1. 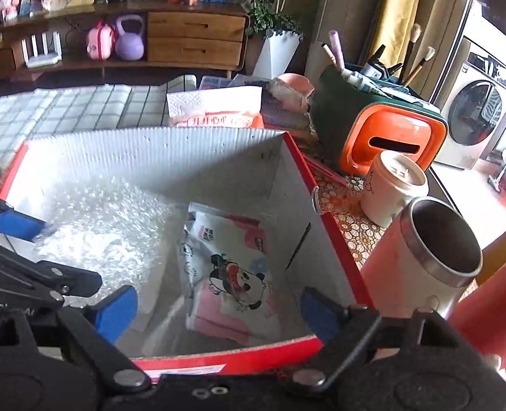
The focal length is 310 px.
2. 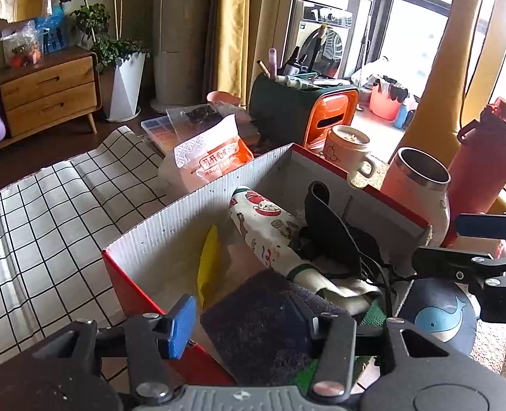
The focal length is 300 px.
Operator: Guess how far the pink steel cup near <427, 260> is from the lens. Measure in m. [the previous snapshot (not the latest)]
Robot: 0.188 m
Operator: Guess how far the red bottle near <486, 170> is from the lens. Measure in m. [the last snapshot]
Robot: 0.339 m
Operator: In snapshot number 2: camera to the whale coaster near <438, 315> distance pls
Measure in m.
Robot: 0.298 m
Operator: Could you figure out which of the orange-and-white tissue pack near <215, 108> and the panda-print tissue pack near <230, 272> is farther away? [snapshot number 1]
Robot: the orange-and-white tissue pack
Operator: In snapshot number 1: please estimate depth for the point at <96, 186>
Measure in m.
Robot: 0.289 m
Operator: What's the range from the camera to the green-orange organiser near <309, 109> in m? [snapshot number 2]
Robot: 0.458 m
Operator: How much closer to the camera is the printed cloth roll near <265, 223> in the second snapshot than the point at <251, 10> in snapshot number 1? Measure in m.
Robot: 1.078 m
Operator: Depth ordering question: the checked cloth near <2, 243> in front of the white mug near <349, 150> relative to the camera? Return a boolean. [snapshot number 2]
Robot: true
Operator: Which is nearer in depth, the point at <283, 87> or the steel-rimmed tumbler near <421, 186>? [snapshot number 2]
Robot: the steel-rimmed tumbler near <421, 186>
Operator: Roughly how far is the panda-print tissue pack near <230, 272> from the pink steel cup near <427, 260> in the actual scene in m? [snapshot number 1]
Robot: 0.151 m
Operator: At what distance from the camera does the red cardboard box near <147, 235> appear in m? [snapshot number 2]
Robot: 0.253 m
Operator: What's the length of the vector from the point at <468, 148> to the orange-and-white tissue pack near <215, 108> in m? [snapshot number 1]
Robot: 1.886 m
